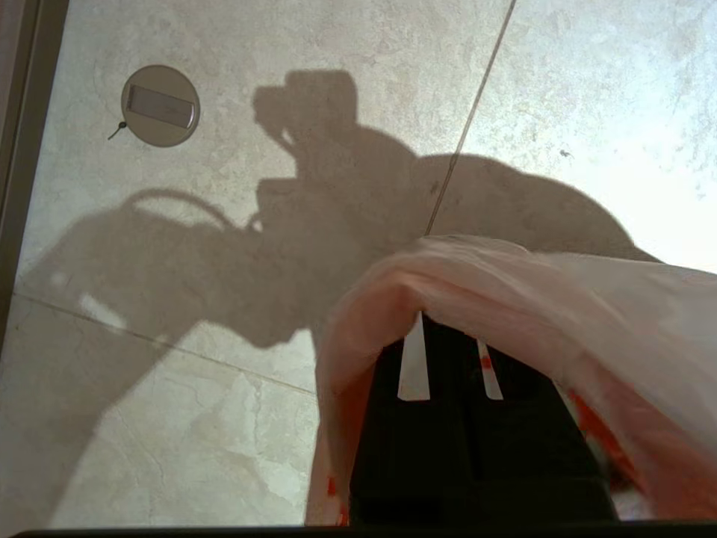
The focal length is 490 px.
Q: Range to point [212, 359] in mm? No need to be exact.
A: I'd estimate 418 millimeters.
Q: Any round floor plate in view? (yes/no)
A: yes
